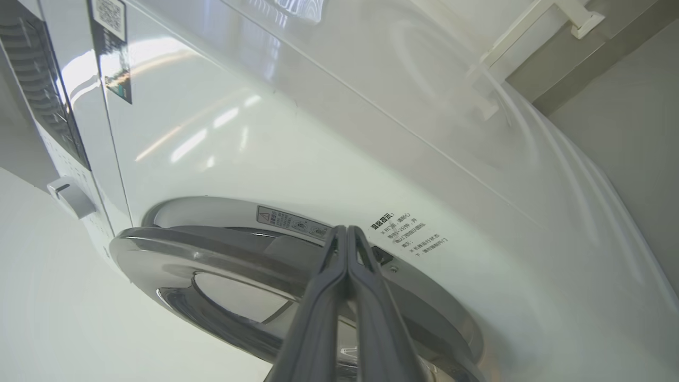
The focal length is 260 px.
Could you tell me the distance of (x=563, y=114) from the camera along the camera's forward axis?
696 mm

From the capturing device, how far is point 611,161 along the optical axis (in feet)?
1.75

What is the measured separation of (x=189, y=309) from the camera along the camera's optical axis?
43.7cm

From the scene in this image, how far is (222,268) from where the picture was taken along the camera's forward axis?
182mm

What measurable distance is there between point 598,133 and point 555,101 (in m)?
0.17

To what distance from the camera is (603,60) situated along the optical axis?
62.7 cm

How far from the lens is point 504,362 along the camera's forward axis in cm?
25.5

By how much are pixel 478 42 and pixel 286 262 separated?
90.5cm

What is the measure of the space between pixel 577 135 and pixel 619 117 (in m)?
0.09

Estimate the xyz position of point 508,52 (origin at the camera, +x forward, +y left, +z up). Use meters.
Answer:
(0.778, -0.520, 0.423)

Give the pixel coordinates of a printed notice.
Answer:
(408, 236)

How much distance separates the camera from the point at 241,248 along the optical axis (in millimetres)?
186

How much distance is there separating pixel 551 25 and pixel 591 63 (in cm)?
17.1

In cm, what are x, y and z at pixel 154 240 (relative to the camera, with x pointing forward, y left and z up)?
(20.2, 14.3, -3.8)

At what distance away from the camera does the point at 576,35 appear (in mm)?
678
